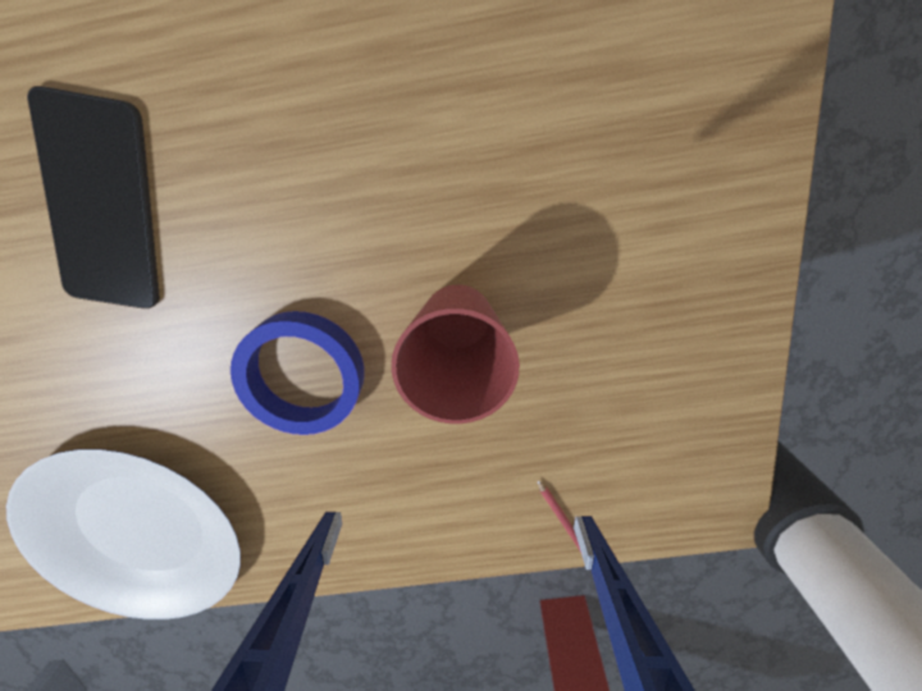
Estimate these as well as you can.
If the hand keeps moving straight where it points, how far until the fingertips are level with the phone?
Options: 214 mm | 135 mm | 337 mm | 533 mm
214 mm
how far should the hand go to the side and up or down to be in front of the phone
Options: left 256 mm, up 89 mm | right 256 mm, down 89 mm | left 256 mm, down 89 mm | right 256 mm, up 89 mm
left 256 mm, up 89 mm
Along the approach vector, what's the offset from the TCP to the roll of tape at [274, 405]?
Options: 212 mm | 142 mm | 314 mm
212 mm
